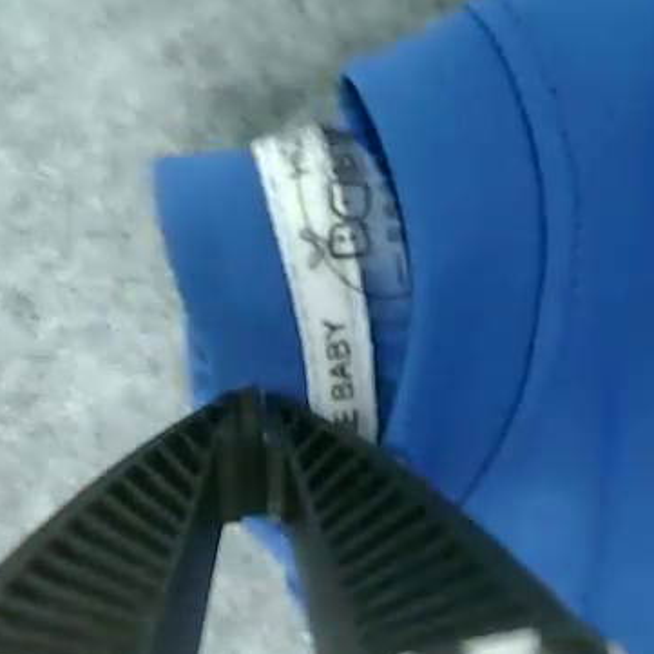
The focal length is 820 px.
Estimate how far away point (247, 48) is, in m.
0.141
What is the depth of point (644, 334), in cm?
12.9
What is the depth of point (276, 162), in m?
0.128
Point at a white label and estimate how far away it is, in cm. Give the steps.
Location: (319, 276)
Edges: (291, 292), (405, 266)
Size in pixels = sqrt((405 - 291)^2 + (292 - 266)^2) = 117 px
Physical size ≈ 1.9 cm
Distance = focal length * physical size / size in pixels = 820 * 1.9 / 117 = 13.3 cm
